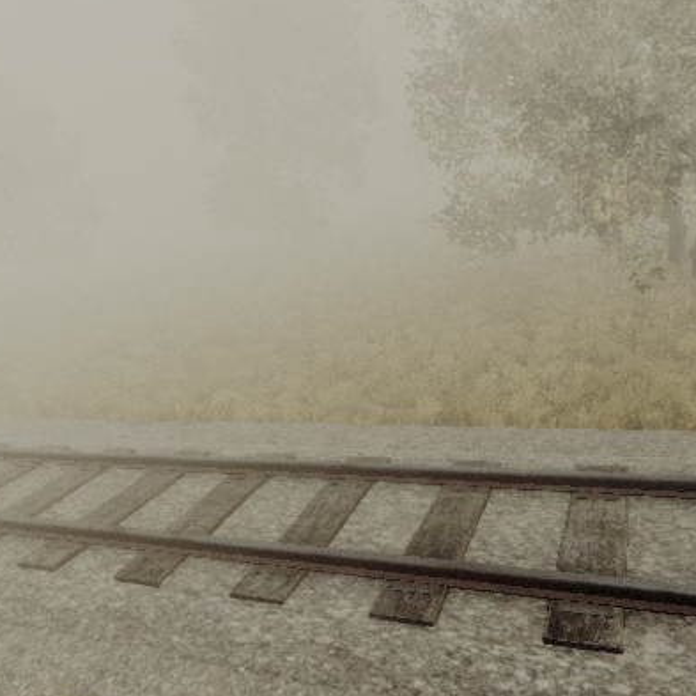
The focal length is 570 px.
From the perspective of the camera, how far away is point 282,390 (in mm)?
11863

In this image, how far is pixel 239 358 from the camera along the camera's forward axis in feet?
44.8

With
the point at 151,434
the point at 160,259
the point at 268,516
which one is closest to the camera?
the point at 268,516

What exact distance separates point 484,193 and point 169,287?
18.2m

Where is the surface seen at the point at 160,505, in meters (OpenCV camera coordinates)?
(-2.23, 1.94, 7.10)

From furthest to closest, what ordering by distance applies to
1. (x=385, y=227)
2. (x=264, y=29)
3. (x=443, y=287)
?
(x=385, y=227) > (x=264, y=29) > (x=443, y=287)

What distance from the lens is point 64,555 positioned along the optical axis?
20.8ft

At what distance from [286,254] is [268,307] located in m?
14.1

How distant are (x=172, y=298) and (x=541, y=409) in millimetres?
21572

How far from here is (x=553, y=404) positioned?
8.88 meters

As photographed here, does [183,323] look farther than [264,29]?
No

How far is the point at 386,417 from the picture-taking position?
29.8 ft

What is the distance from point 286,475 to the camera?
7.01 metres

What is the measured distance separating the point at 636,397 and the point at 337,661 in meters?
6.05

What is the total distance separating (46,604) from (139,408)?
5.38 meters

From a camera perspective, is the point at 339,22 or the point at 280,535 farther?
the point at 339,22

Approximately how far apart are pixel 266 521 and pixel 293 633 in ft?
5.92

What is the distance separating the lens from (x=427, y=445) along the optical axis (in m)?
7.47

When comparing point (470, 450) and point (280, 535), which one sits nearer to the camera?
point (280, 535)

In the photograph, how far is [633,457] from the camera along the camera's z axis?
5942mm

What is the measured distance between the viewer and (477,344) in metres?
11.8

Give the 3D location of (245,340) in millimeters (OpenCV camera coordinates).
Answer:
(-2697, -120, 16114)

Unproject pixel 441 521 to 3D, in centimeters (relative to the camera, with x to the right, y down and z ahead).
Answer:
(94, 172, 540)
